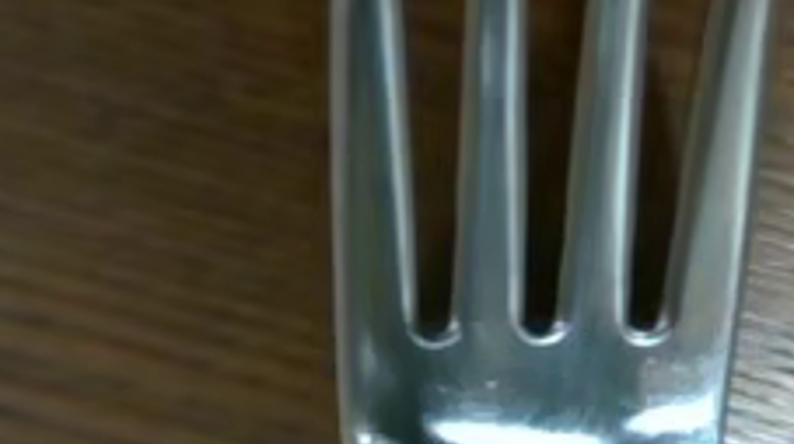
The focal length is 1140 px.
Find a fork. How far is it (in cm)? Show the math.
Pixel: (529, 438)
Edge pixels: (342, 373), (722, 403)
Apparent span = √((722 − 342)² + (403 − 373)²) = 381 px
Real span ≈ 2.7 cm
Distance = focal length × real span / apparent span = 1140 × 2.7 / 381 = 8.1 cm
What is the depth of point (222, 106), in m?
0.072
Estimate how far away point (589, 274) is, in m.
0.076
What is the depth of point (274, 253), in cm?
7.7
